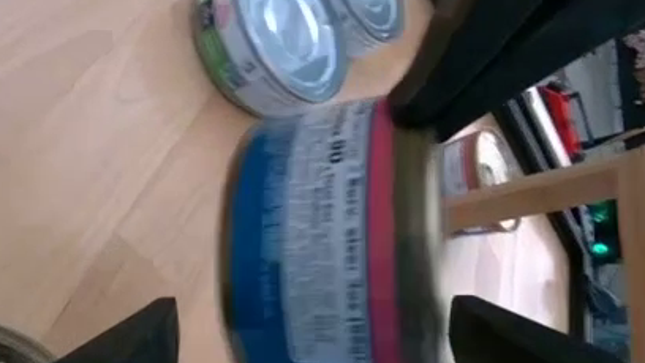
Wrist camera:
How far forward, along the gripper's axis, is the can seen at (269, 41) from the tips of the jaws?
6.4 in.
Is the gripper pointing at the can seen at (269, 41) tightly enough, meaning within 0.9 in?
No.
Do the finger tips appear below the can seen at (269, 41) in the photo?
Yes.
